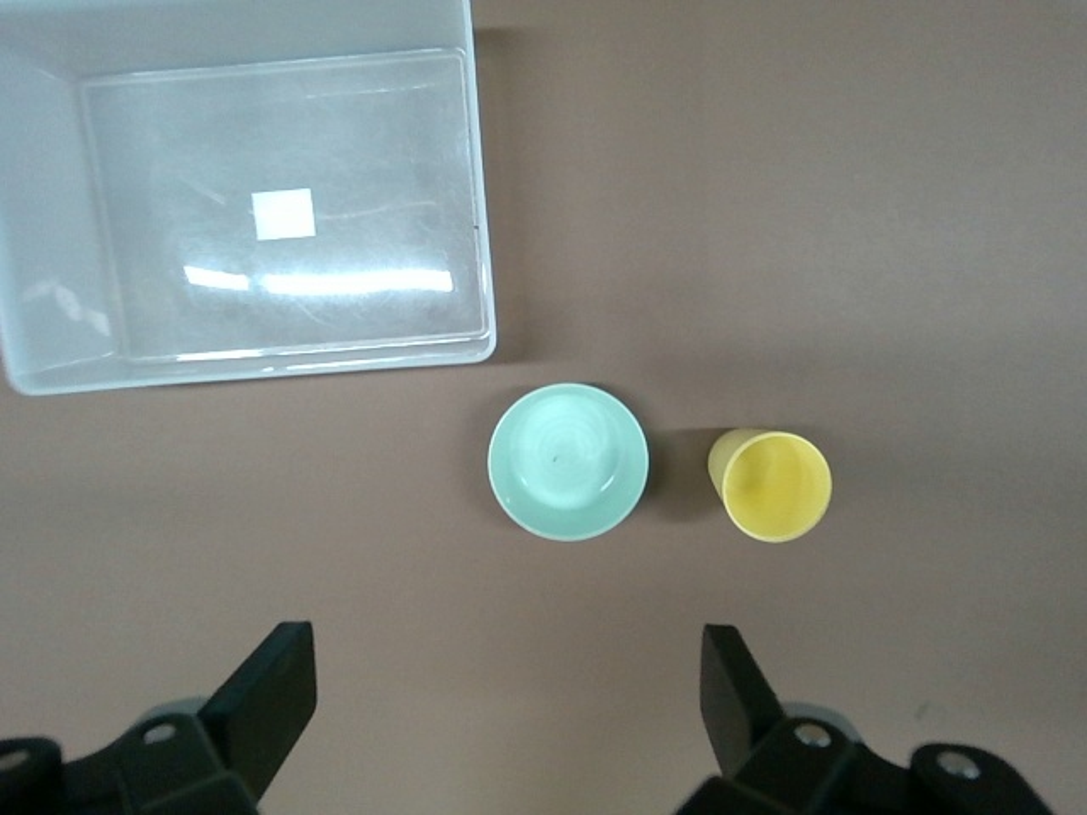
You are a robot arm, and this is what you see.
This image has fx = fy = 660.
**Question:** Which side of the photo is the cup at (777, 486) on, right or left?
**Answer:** right

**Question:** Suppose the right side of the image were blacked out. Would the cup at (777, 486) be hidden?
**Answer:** yes

